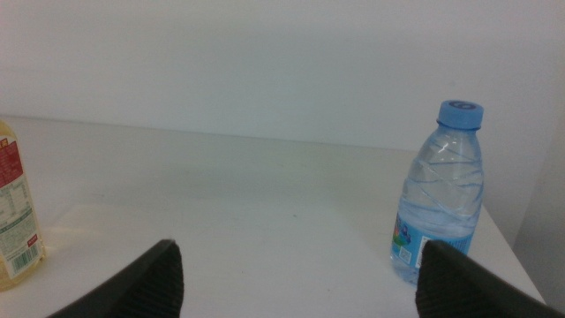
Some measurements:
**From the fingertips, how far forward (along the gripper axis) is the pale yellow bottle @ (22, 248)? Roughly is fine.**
0.19m

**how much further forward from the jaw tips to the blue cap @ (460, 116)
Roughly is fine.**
0.19m

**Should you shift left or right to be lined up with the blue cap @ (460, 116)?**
Right

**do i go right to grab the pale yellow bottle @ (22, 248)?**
No

